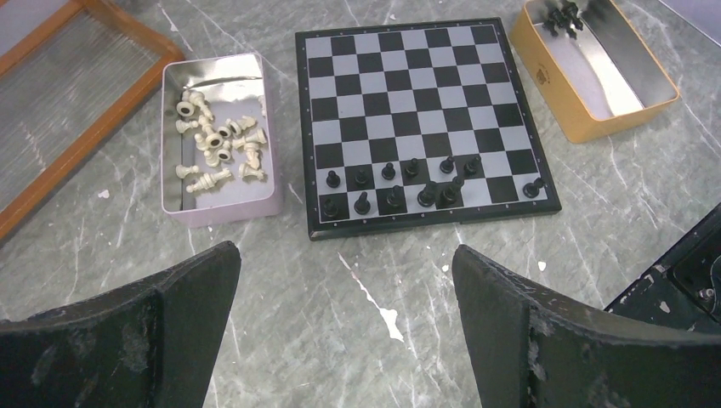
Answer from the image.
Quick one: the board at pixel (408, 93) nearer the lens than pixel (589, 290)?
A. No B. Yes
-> A. No
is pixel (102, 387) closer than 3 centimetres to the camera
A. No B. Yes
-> A. No
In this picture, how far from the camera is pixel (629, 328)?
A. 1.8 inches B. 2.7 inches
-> B. 2.7 inches
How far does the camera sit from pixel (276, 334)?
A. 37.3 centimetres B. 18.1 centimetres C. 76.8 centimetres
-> A. 37.3 centimetres
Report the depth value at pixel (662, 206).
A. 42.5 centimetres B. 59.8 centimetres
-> A. 42.5 centimetres
